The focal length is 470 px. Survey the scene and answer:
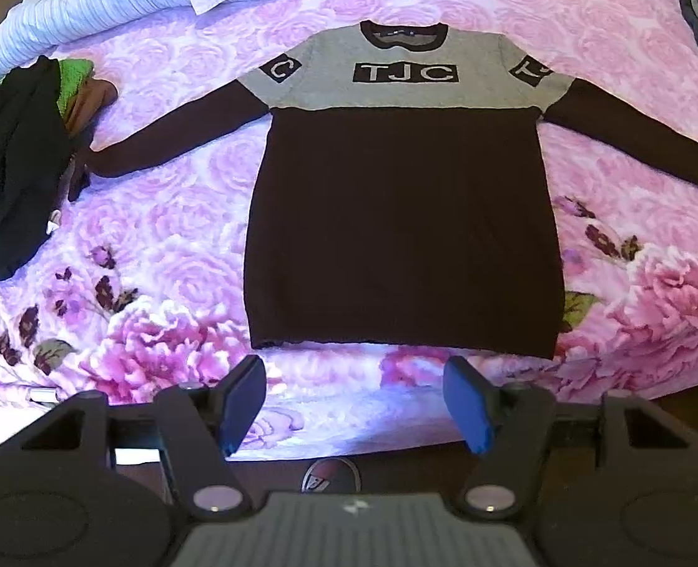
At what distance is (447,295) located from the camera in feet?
1.594

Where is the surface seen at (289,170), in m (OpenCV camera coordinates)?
(-0.078, -0.145, 0.588)

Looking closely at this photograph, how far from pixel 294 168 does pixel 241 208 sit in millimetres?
85

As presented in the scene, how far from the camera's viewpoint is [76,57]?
2.742 feet

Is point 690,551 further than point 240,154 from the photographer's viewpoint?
No

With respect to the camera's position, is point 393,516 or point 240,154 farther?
point 240,154

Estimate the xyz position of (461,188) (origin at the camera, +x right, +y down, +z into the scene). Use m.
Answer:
(0.136, -0.115, 0.547)

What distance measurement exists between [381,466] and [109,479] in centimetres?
90.8

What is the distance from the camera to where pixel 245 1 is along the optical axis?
2.707ft

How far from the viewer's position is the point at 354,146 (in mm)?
599

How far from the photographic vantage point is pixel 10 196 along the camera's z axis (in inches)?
21.73

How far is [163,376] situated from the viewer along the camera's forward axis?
0.483 meters

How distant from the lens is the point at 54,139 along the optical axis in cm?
61.2

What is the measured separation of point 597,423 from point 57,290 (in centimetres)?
64.2

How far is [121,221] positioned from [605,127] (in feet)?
2.320

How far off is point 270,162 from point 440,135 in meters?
0.230

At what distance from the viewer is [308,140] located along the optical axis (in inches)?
24.09

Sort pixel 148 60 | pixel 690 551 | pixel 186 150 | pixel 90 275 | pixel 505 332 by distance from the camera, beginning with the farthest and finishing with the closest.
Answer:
1. pixel 148 60
2. pixel 186 150
3. pixel 90 275
4. pixel 505 332
5. pixel 690 551

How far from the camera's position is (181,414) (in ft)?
0.285

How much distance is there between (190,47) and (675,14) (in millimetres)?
1046

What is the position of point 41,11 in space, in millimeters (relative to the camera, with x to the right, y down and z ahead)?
(-721, -615, 765)

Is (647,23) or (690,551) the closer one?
(690,551)

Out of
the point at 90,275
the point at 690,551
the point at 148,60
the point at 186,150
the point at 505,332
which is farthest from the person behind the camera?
the point at 148,60
